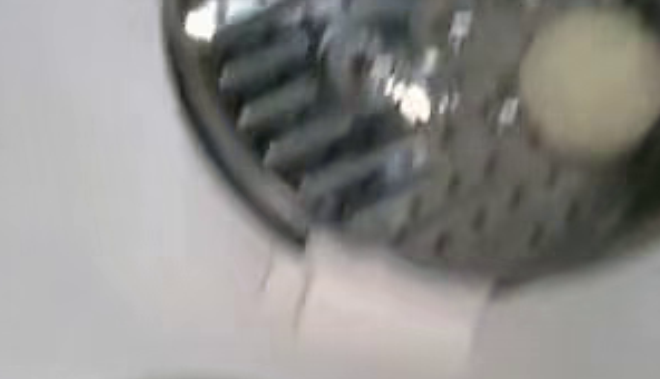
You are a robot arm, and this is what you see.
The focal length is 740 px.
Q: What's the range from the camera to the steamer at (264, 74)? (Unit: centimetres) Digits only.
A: 38.5
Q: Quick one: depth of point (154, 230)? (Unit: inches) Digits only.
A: 19.8
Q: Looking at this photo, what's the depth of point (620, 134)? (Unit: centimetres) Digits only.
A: 37.9
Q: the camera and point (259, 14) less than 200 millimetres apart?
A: No.
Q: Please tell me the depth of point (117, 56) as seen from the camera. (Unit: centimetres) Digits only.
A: 52.5
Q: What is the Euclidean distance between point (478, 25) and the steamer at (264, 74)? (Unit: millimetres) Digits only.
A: 122
